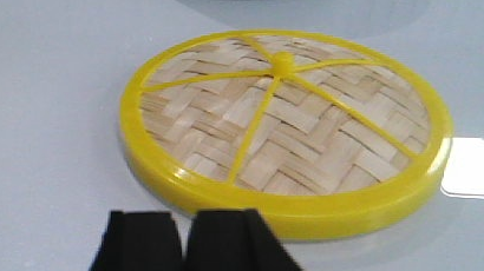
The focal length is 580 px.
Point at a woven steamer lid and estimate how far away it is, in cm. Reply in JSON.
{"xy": [306, 129], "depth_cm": 35.2}
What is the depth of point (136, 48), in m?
0.507
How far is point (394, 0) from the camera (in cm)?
58.8
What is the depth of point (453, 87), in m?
0.450
